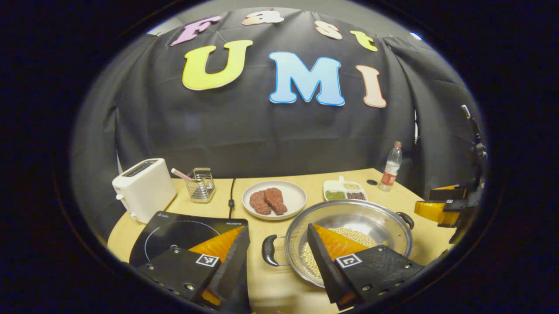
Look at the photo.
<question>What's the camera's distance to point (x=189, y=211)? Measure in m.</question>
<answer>around 0.380 meters</answer>
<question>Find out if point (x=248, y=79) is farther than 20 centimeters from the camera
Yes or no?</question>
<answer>yes</answer>
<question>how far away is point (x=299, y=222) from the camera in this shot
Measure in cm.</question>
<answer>around 26.3 centimeters</answer>
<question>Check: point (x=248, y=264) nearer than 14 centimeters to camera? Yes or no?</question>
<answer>no</answer>
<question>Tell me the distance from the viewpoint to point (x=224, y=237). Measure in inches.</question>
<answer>around 4.6 inches</answer>
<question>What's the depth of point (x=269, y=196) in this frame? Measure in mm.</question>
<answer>around 446 millimeters</answer>
